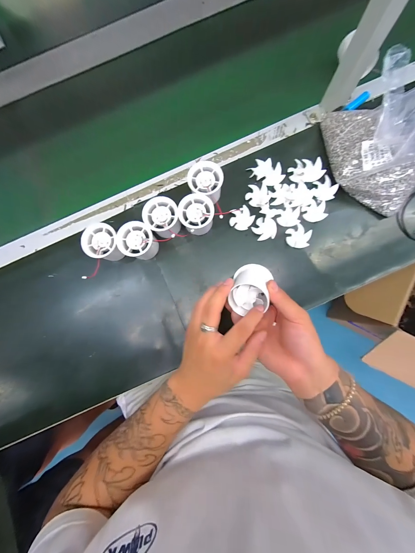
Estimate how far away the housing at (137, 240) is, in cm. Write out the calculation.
Edges: (116, 243), (158, 243)
True size: about 7.3 cm
Apparent size = 158 - 116 = 42 px
Focal length: about 210 px
Depth = focal length * true size / apparent size = 210 * 7.3 / 42 = 36.5 cm
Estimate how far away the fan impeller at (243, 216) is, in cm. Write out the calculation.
Edges: (230, 226), (248, 207)
True size: about 4.6 cm
Apparent size = sqrt((248 - 230)^2 + (226 - 207)^2) = 26 px
Depth = focal length * true size / apparent size = 210 * 4.6 / 26 = 37.2 cm
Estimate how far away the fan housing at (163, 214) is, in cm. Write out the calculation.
Edges: (163, 196), (163, 238)
True size: about 7.3 cm
Apparent size = 238 - 196 = 42 px
Depth = focal length * true size / apparent size = 210 * 7.3 / 42 = 36.5 cm
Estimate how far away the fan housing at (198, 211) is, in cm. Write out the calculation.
Edges: (197, 193), (197, 235)
True size: about 7.3 cm
Apparent size = 235 - 193 = 42 px
Depth = focal length * true size / apparent size = 210 * 7.3 / 42 = 36.5 cm
